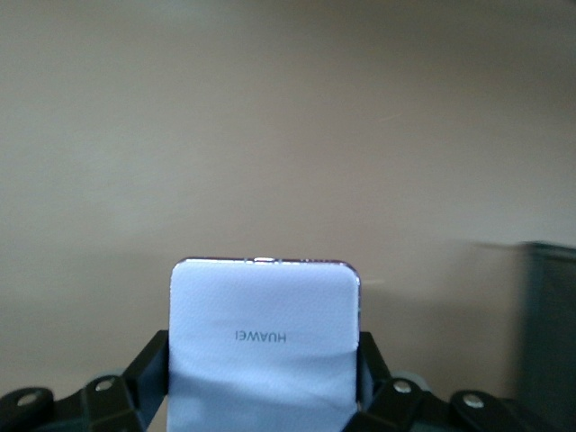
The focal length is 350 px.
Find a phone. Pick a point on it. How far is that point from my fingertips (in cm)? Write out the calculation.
Where the fingertips would meet: pixel (267, 344), depth ≈ 16.4 cm
Phone: pixel (265, 328), depth ≈ 14.1 cm
Forward = object depth - fingertip depth = 14.1 - 16.4 = -2.3 cm
Right of the fingertips ≈ 0.1 cm
Down from the fingertips ≈ -1.5 cm
Total distance = sqrt(forward^2 + right^2 + down^2) = sqrt((-2.3)^2 + 0.1^2 + (-1.5)^2) = 2.7 cm
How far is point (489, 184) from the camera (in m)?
0.299
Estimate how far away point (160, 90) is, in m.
0.275
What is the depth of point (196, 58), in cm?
28.0
